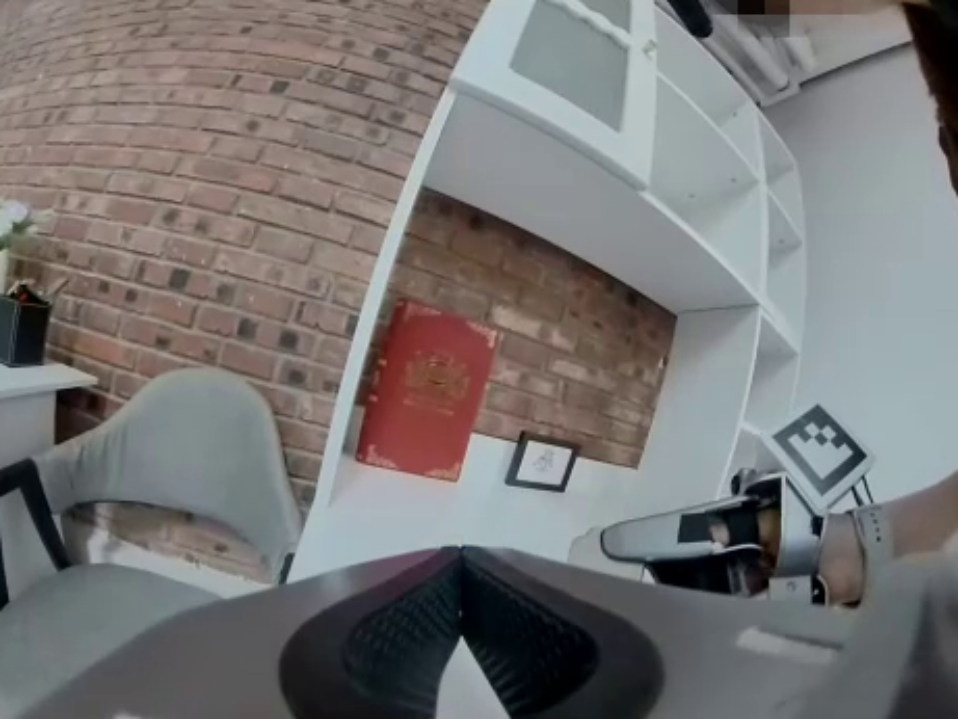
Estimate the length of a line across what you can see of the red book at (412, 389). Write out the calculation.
Physical span ≈ 17.8 cm
Edge pixels: (374, 378), (478, 408)
Apparent span = √((478 - 374)² + (408 - 378)²) = 108 px
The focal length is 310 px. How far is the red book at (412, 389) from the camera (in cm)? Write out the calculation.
Depth = focal length · physical span / apparent span = 310 · 17.8 / 108 = 51.1 cm
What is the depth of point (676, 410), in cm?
68.0
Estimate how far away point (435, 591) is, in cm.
8.6
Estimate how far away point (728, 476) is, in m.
0.727
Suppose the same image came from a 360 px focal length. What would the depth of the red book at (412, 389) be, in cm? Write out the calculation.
Depth = focal length · physical span / apparent span = 360 · 17.8 / 108 = 59.3 cm
